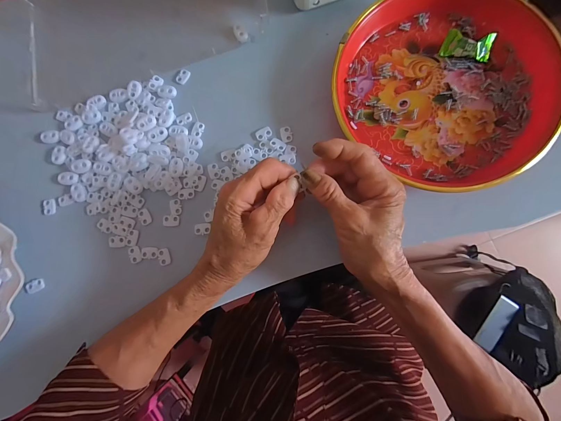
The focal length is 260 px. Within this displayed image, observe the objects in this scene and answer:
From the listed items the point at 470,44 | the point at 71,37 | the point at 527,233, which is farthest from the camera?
the point at 527,233

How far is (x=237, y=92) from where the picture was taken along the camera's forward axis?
0.304 metres

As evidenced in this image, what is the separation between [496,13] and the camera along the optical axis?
0.272m

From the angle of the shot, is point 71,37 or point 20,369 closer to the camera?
point 20,369

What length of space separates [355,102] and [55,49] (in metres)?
0.376

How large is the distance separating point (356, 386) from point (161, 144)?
1.175ft

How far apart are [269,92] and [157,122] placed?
134mm

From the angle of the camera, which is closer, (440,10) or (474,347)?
(474,347)

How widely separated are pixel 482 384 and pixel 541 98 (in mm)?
279

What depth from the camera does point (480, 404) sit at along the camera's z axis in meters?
0.220

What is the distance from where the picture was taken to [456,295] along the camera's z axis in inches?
24.93

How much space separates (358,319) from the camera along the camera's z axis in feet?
1.255

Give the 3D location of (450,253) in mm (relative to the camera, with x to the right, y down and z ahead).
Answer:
(620, 157, 932)

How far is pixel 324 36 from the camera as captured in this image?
30.1cm

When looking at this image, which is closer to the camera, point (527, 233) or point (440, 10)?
point (440, 10)

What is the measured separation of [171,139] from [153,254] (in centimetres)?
13.2

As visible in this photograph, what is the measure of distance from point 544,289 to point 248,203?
75.6 cm

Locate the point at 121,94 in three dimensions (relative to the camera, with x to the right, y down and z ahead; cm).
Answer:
(-18.9, -13.8, 30.4)

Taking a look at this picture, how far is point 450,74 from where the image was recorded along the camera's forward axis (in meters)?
0.279

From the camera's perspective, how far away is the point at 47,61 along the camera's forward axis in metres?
0.314

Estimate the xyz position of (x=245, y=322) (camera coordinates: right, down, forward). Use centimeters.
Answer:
(-5.2, 16.7, 38.3)

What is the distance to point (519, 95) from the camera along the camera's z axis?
0.883ft

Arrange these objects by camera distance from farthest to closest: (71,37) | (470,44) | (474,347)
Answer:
(71,37) → (470,44) → (474,347)
